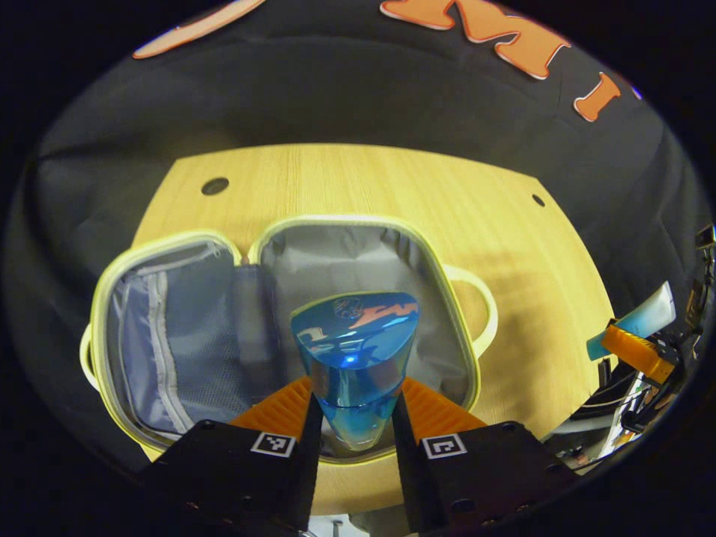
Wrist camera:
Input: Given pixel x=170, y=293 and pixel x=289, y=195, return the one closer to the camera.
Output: pixel x=170, y=293
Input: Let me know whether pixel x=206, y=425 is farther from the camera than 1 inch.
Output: yes
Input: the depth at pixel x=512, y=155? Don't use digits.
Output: nineteen inches
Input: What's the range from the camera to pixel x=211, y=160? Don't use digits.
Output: sixteen inches
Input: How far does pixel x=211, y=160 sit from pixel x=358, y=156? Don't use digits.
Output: thirteen inches
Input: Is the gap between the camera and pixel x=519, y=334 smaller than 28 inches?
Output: yes
